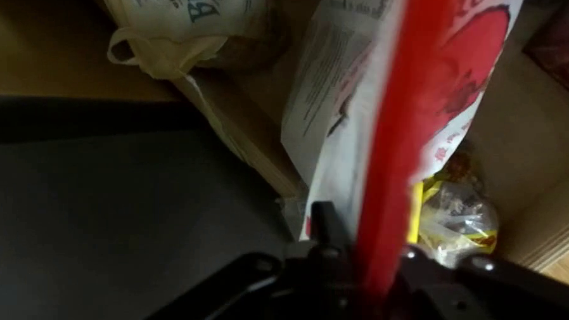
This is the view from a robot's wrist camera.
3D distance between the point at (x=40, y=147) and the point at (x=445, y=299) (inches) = 7.4
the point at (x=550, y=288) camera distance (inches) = 4.4
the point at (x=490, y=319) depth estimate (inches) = 3.7
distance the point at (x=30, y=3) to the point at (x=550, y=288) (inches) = 11.3
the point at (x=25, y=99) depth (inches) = 8.0
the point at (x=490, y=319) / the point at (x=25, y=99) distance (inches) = 7.9
